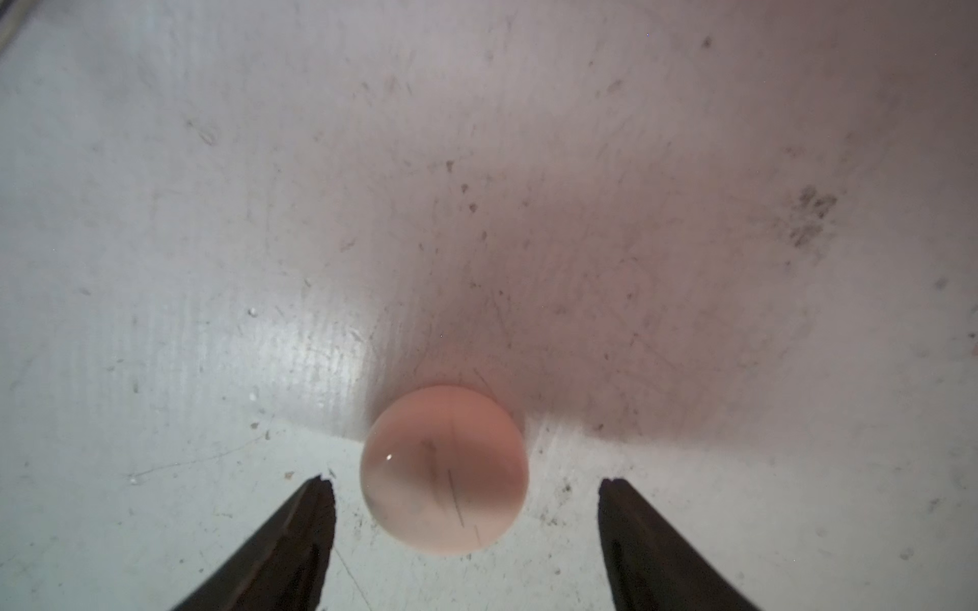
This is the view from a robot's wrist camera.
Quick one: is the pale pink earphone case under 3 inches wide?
yep
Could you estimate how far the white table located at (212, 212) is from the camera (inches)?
approximately 3.6 inches
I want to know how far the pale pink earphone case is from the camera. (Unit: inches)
approximately 3.6 inches
